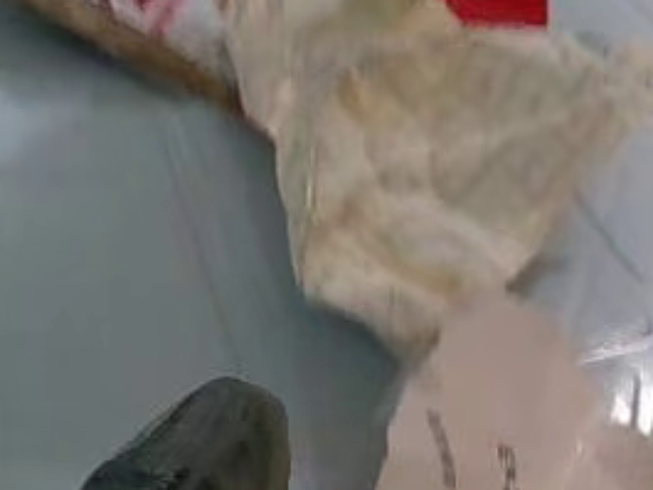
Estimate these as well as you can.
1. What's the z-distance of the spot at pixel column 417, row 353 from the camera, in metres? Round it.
0.20 m
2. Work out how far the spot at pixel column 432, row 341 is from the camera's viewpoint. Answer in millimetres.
206 mm
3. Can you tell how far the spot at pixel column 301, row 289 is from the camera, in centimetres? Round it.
21 cm
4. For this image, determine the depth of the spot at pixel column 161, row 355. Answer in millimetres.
187 mm
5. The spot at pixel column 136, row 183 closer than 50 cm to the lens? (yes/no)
yes
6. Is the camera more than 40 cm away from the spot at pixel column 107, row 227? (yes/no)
no
